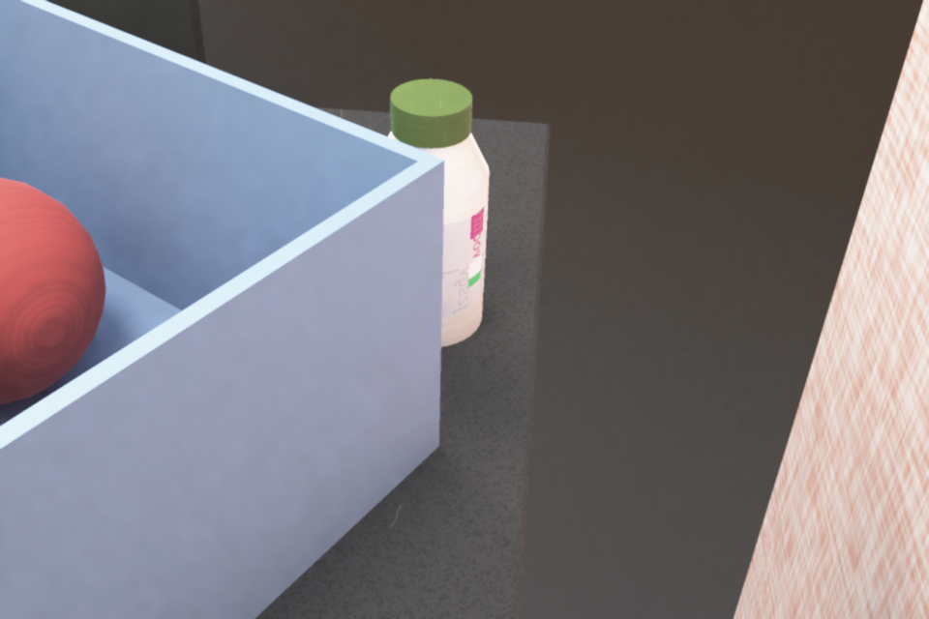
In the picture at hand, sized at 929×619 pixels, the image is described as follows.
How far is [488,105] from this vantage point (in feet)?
6.957

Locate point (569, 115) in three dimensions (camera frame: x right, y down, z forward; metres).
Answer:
(0.209, -0.386, 2.098)

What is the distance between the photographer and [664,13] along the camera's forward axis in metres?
2.527

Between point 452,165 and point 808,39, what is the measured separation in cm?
226.7

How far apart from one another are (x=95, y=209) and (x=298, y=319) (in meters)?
0.198

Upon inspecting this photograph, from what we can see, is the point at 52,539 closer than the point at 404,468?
Yes

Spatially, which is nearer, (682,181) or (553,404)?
(553,404)

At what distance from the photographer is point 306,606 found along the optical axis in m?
0.329

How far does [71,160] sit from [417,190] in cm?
19.7

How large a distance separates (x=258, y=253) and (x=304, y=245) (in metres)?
0.115

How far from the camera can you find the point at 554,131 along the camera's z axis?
2045 millimetres

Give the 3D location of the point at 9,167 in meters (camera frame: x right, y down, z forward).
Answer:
(-0.203, -0.063, 0.470)

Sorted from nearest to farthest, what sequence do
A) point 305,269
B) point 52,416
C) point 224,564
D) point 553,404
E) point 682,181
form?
point 52,416
point 305,269
point 224,564
point 553,404
point 682,181

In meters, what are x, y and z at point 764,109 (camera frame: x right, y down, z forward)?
(0.609, -0.406, 2.143)

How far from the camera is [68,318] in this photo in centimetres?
36.6

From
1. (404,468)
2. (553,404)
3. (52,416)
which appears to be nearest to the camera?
(52,416)

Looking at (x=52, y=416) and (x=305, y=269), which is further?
(x=305, y=269)

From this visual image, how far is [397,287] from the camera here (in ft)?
1.045

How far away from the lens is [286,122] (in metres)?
0.339

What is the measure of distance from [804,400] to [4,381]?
511 millimetres

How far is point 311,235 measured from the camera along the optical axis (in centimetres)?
27.9

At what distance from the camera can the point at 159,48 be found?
36.7 centimetres

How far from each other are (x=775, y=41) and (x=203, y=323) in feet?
7.810
